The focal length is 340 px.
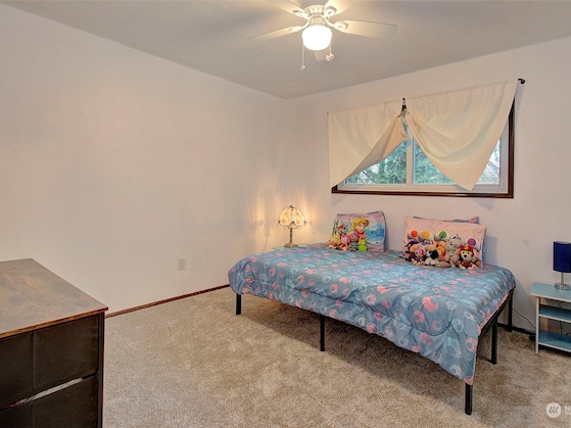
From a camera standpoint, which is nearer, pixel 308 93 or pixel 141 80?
pixel 141 80

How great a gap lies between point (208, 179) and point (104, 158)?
108 cm

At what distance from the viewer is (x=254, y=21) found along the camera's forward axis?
2.45m

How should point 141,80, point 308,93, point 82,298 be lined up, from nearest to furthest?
point 82,298, point 141,80, point 308,93

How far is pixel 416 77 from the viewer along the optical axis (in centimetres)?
336

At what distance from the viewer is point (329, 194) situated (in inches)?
165

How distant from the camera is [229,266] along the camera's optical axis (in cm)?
404

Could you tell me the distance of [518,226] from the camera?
111 inches

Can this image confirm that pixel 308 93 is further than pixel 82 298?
Yes

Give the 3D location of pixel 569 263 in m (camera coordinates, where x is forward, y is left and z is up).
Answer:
(2.40, -2.06, -0.36)

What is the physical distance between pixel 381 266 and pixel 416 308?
2.69 feet

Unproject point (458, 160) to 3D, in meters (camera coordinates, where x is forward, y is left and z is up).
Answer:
(3.06, -1.58, 0.49)

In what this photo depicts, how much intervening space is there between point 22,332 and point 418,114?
3359mm

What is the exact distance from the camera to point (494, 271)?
261cm

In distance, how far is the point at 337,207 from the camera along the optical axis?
4.11 m

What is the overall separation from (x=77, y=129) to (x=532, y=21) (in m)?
3.51

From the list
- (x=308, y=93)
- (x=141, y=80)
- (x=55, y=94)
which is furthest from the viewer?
(x=308, y=93)

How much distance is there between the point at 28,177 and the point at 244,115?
226cm

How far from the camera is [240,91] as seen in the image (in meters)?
4.01

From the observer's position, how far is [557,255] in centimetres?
244

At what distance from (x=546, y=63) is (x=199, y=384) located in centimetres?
347

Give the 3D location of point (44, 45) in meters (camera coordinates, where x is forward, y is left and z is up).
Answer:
(2.59, 1.81, 1.27)

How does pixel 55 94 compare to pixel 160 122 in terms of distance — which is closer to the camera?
pixel 55 94
